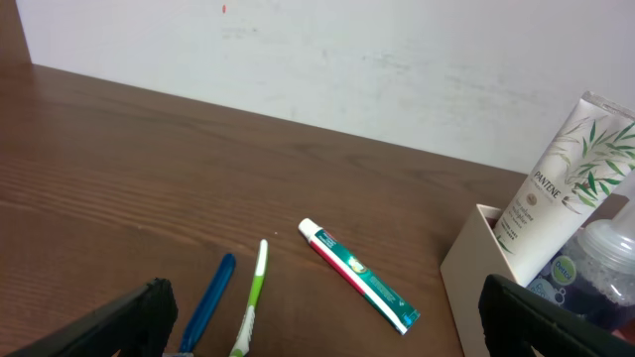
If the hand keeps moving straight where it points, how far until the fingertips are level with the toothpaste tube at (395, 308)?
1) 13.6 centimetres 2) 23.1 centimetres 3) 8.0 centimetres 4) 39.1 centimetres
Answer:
1) 13.6 centimetres
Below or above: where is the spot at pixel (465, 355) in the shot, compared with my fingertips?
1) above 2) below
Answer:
2) below
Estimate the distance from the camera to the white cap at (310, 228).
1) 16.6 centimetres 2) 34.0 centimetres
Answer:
2) 34.0 centimetres
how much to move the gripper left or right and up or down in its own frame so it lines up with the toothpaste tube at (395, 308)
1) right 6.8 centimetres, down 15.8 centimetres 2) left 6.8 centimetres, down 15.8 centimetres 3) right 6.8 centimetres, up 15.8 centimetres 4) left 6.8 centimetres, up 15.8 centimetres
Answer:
1) right 6.8 centimetres, down 15.8 centimetres
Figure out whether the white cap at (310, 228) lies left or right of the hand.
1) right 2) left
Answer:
2) left
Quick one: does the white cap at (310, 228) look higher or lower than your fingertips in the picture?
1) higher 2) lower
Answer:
1) higher
